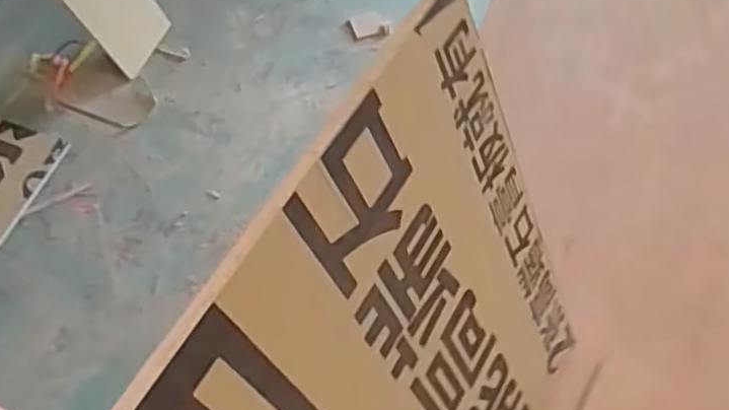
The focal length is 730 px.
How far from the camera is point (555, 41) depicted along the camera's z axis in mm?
848

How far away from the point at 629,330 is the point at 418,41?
44.2 centimetres

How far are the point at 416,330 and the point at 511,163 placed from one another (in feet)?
0.46

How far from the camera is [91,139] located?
1.62 meters

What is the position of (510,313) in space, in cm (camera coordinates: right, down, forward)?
(11.4, 8.3, 56.8)

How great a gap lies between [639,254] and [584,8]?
324 mm

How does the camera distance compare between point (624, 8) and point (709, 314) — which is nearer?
point (709, 314)

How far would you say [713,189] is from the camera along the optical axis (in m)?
0.79

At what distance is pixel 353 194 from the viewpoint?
37.9 cm

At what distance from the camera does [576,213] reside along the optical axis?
76.3 centimetres

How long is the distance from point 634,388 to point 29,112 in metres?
1.40

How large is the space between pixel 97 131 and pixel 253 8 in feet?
1.51

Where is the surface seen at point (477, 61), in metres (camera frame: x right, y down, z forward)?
(0.070, -0.089, 0.445)

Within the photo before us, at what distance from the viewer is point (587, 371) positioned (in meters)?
0.68

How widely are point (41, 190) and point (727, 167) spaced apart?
129.4cm

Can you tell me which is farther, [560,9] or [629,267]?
[560,9]

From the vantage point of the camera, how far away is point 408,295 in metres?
0.44

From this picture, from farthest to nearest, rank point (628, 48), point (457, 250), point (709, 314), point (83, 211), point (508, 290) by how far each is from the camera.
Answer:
point (83, 211) > point (628, 48) > point (709, 314) > point (508, 290) > point (457, 250)

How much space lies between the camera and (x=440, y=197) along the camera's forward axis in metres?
0.45

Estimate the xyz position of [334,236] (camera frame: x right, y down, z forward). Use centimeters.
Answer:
(-1.5, 1.6, 37.4)

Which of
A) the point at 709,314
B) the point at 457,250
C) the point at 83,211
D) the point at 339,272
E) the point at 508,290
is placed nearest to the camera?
the point at 339,272

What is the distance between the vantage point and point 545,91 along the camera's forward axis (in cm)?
81.4

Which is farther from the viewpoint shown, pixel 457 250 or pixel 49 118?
pixel 49 118
